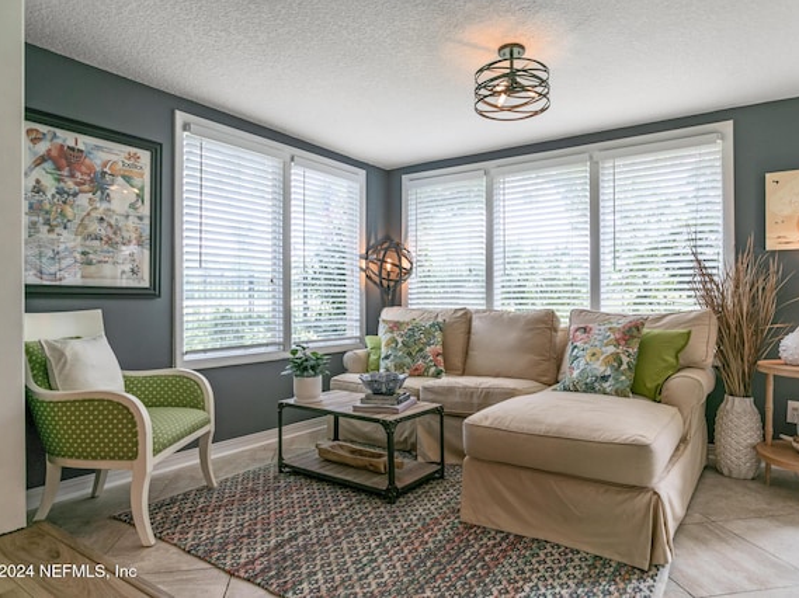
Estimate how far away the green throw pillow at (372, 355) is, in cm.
406.2
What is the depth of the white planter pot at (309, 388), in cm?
301.2
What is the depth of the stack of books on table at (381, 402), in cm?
284.2
